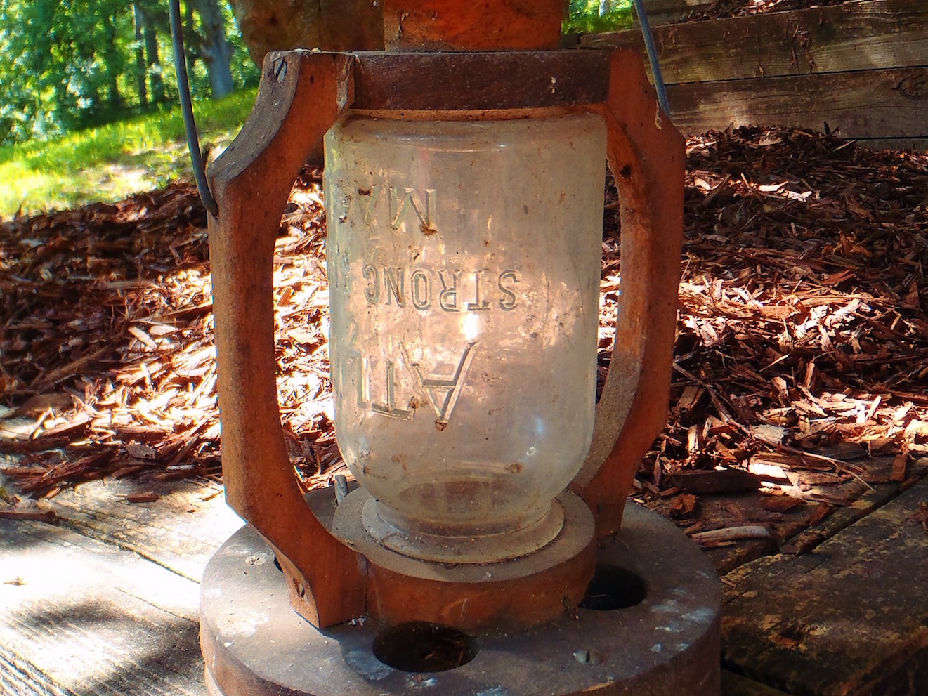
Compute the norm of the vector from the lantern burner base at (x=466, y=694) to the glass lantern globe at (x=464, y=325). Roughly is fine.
0.15 m
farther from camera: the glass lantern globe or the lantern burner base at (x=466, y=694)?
the glass lantern globe
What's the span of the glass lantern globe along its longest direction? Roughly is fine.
0.17 m
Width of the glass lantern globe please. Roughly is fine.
0.10 m
